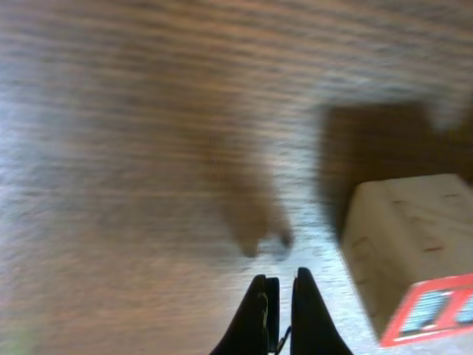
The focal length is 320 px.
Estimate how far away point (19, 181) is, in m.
0.068
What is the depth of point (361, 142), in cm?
7.6
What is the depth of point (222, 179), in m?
0.077
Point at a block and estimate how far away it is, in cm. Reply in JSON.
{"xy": [442, 266], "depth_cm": 6.3}
